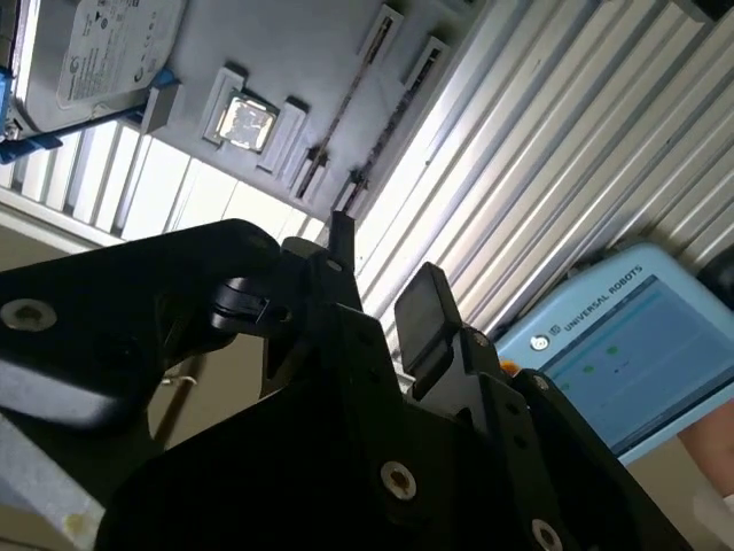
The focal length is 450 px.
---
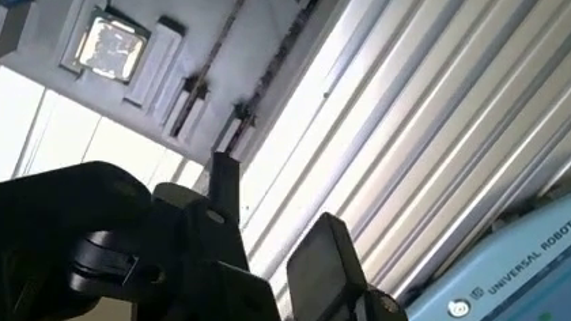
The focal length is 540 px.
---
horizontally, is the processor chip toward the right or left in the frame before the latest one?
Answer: Left
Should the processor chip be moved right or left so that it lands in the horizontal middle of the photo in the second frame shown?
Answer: Right
